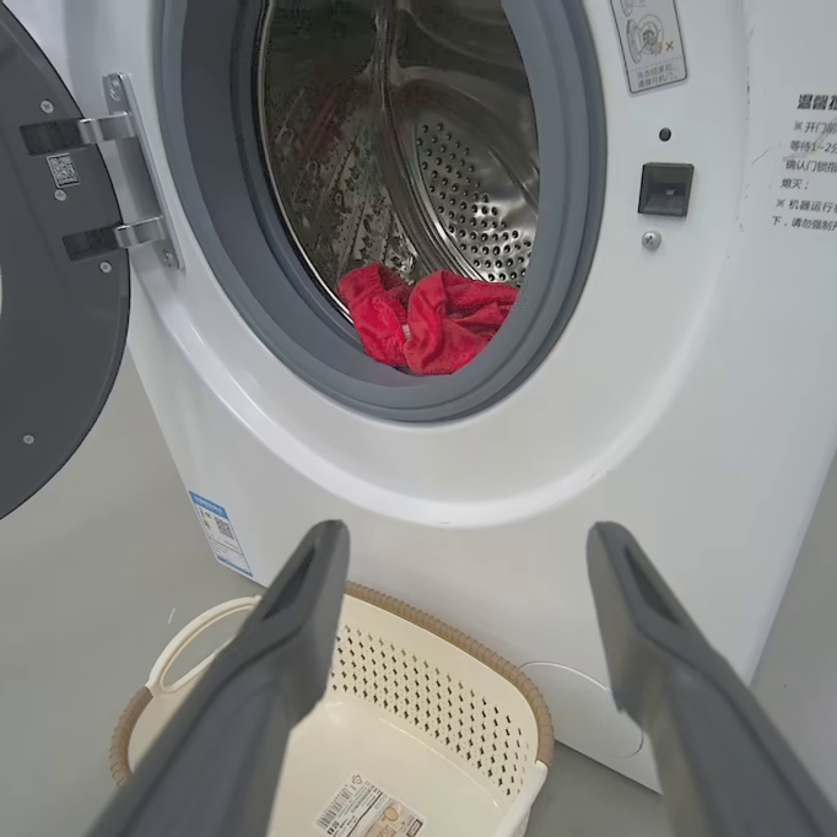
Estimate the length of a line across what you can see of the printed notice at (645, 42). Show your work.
Physical span ~ 2.4 cm
Edge pixels: (621, 47), (680, 36)
Span in pixels = sqrt((680 - 621)**2 + (47 - 36)**2) = 60 px
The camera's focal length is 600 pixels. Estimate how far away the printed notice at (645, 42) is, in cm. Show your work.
Distance from the camera = focal length * physical span / span in pixels = 600 * 2.4 / 60 = 24.0 cm
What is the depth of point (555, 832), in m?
0.502
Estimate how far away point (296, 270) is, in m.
0.528
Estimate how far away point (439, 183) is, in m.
0.728
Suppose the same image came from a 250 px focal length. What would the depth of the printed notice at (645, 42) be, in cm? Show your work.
Distance from the camera = focal length * physical span / span in pixels = 250 * 2.4 / 60 = 10.0 cm
